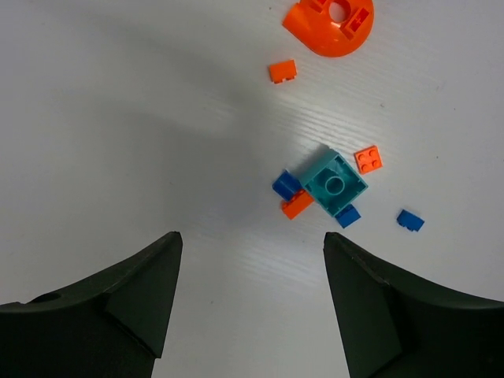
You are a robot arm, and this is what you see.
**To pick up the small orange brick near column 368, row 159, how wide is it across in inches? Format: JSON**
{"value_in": 0.7}

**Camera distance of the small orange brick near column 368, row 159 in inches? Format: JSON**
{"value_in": 8.6}

